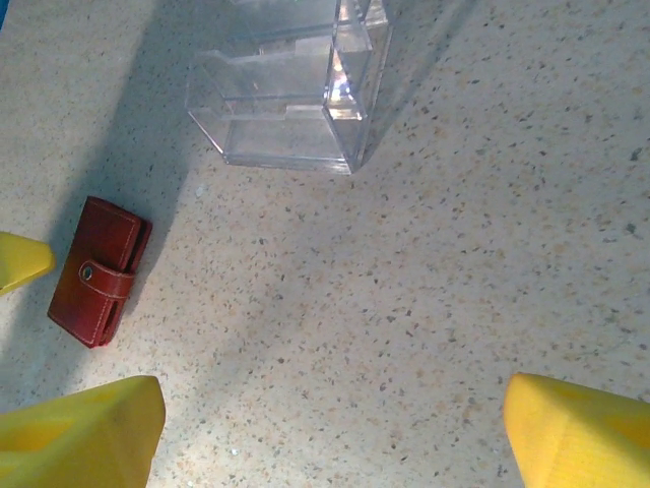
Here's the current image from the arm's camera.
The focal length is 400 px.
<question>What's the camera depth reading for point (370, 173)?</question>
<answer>22.5 centimetres</answer>
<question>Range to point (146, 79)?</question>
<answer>34.6 centimetres</answer>
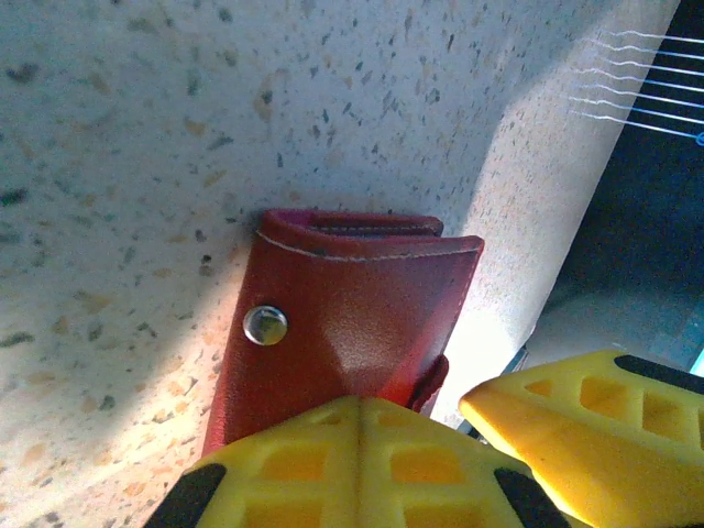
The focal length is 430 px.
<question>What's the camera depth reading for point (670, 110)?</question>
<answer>56.0 centimetres</answer>
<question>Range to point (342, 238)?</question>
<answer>6.8 centimetres</answer>
